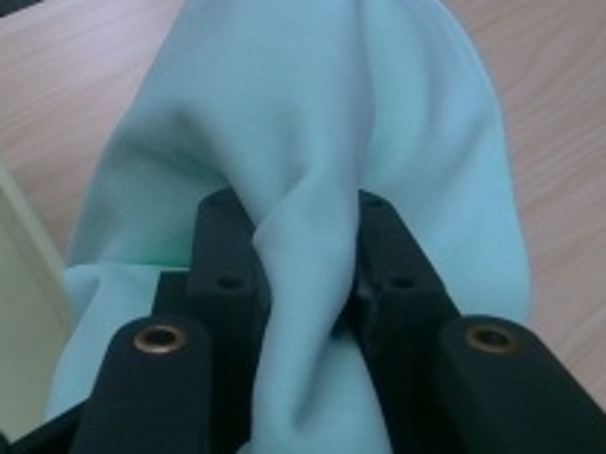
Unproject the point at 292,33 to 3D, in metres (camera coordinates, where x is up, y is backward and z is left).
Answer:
(0.036, -0.115, 0.002)

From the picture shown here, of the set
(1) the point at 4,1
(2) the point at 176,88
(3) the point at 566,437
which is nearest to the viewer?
(3) the point at 566,437

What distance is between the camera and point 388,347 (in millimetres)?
81

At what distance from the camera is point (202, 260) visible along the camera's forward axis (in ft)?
0.28

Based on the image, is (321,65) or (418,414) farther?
(321,65)

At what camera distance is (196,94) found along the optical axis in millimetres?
104

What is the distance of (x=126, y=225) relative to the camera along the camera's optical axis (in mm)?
105

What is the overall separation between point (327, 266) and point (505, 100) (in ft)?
1.08

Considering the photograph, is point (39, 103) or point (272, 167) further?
point (39, 103)

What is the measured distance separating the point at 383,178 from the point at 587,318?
228 millimetres

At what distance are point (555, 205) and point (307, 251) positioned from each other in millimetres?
288

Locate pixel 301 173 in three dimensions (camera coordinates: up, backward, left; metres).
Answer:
(0.008, -0.094, 0.000)

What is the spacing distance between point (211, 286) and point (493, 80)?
1.152ft

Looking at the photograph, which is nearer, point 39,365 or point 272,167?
point 272,167

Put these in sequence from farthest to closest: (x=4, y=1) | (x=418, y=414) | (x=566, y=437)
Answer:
(x=4, y=1) → (x=418, y=414) → (x=566, y=437)

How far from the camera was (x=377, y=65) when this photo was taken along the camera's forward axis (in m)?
0.13

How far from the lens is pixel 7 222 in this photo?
307 millimetres

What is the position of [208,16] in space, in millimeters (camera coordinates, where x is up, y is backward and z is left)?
(43, -127, 20)

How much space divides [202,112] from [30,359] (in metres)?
0.21

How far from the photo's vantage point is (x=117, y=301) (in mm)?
104

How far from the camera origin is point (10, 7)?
139.5cm

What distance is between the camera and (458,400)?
0.227ft

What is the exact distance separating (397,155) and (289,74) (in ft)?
0.09
